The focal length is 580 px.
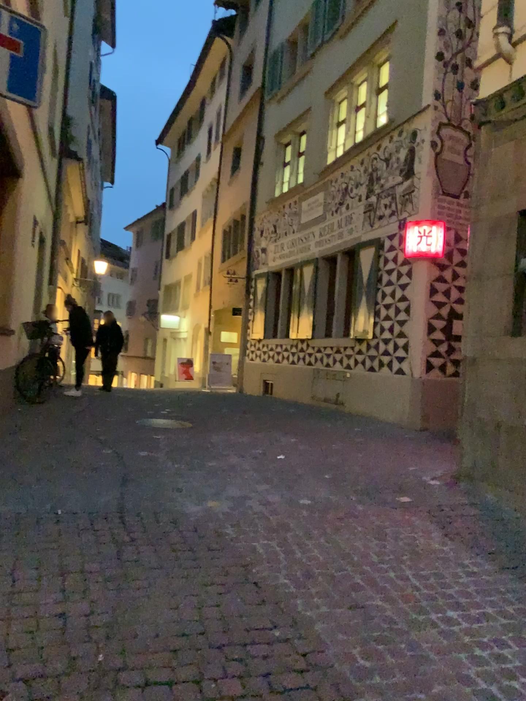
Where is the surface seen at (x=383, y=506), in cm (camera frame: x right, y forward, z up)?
(94, 450, -127)

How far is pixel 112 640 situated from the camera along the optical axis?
2305 mm

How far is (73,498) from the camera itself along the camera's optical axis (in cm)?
387

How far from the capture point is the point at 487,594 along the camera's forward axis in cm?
310

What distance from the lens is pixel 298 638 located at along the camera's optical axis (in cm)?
252

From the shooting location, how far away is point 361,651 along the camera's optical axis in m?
2.48

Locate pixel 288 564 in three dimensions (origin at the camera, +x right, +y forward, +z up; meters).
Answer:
(0.14, 3.26, -1.24)

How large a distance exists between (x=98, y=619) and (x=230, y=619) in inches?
22.5

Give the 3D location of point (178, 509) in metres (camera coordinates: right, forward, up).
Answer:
(-0.57, 3.93, -1.13)

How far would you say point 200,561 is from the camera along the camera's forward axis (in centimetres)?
317

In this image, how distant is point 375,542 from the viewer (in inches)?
146

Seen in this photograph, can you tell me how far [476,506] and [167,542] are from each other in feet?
8.69

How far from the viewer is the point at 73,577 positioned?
2779mm

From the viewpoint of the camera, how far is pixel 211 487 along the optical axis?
4566 mm
